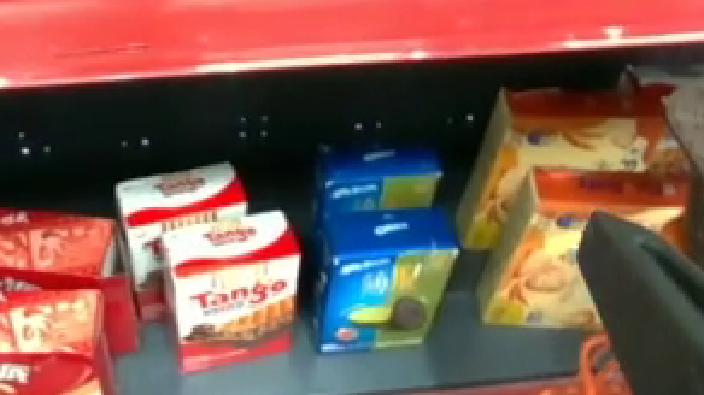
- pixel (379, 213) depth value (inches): 23.7
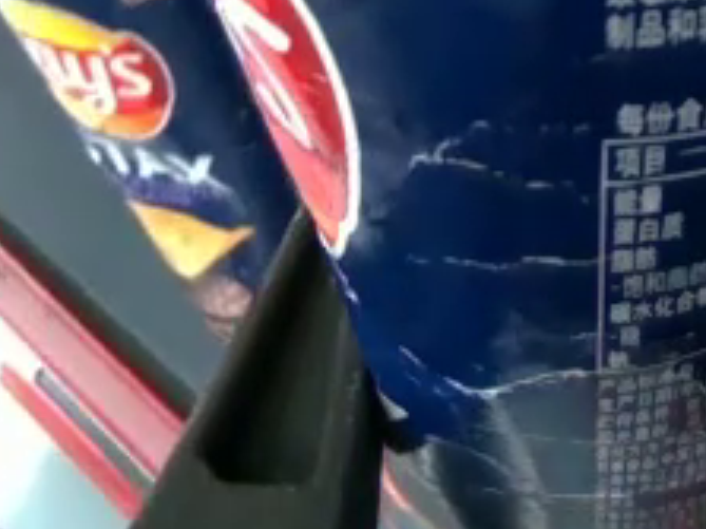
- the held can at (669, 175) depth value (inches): 2.5
